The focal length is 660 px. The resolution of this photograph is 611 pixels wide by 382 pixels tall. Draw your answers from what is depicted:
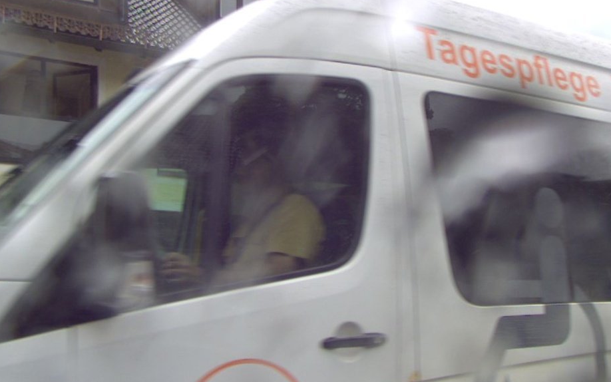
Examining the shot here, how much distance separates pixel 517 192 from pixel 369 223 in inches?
34.8

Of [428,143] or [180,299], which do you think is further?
[428,143]

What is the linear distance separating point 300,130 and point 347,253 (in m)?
0.46

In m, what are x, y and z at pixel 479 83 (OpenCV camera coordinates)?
(0.69, -0.40, 2.68)

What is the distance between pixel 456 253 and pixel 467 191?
274 millimetres

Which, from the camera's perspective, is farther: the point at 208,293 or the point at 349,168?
the point at 349,168

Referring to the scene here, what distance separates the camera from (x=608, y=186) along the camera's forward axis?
3150 millimetres

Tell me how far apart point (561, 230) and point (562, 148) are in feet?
1.09

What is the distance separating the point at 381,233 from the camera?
2245 millimetres

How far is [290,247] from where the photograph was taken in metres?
2.09

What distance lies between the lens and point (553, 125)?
9.05 feet

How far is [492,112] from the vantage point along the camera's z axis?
2.60 m

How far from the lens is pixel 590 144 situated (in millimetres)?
2754

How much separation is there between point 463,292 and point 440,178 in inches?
19.6

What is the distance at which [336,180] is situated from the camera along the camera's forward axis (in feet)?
7.33

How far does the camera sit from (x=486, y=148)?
2689 millimetres

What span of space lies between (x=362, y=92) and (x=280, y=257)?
696mm

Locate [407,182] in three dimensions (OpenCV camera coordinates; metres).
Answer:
(0.36, -0.03, 2.33)

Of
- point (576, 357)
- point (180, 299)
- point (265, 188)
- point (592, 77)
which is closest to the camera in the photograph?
point (180, 299)

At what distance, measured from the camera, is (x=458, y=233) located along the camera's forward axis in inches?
101

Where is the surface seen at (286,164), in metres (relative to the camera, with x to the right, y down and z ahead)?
(-0.06, -0.08, 2.14)

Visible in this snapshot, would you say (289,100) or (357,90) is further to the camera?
(289,100)

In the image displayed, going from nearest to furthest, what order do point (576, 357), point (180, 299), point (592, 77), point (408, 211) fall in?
1. point (180, 299)
2. point (408, 211)
3. point (576, 357)
4. point (592, 77)
